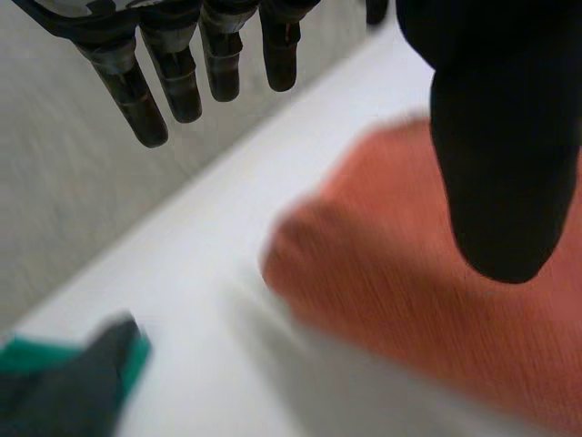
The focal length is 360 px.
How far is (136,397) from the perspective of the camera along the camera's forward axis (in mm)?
256

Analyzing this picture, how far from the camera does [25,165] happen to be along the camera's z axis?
1.768 feet

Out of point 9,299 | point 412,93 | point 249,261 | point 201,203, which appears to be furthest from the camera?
point 9,299

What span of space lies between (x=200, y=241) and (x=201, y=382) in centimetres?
18.5

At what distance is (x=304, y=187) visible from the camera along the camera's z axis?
1.196 feet

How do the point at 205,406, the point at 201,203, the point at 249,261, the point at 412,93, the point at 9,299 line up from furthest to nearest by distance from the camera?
the point at 9,299
the point at 201,203
the point at 412,93
the point at 249,261
the point at 205,406

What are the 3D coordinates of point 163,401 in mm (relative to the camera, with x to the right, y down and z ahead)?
(-87, 122, 240)

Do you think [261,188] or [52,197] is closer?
[261,188]

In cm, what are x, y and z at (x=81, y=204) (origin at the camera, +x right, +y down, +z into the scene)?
(-35.0, -2.9, 59.0)

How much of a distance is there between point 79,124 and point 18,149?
9.2 centimetres

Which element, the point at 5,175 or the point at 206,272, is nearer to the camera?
the point at 206,272

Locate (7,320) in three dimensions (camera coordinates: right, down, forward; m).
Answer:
(-0.459, 0.159, 0.571)

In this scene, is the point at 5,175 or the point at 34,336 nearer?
the point at 34,336

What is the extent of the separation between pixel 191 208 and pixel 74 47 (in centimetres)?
31.4

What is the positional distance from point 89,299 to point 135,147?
11.08 inches

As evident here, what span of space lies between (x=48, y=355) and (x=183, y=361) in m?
0.187

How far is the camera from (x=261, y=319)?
25.3 centimetres

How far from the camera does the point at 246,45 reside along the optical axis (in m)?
0.667

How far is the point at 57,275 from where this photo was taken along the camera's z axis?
595 mm

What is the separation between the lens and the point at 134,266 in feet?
1.463

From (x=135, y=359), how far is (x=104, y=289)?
0.193 meters

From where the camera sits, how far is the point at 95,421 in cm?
23.6

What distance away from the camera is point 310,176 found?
1.236 ft
